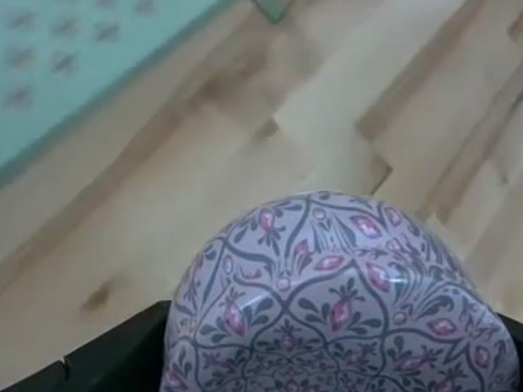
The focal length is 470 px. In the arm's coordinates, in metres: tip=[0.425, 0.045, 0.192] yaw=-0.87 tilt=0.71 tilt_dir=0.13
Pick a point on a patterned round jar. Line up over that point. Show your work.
Patterned round jar: at (338, 391)
Where the gripper would land: (320, 322)
Gap right in the picture: about -0.012 m, after correcting for the viewing angle (in raw pixels, the point is right of the landing spot)
Gap up in the picture: about -0.013 m
Picture right, in the arm's axes = (cos(yaw), sin(yaw)) = (cos(-0.87), sin(-0.87)) = (0.645, -0.764)
Picture up, in the arm's axes = (-sin(yaw), cos(yaw)) = (0.764, 0.645)
Move = gap right * picture right + gap up * picture up = -0.012 * (0.645, -0.764) + (-0.013) * (0.764, 0.645) = (-0.018, 0.001) m
New position = tip + move = (0.425, 0.045) + (-0.018, 0.001) = (0.407, 0.046) m
Distance to move = sqrt((-0.018)^2 + 0.001^2) = 0.018 m
Lined up before the move (within 0.02 m)? 0.018 < 0.02, so yes
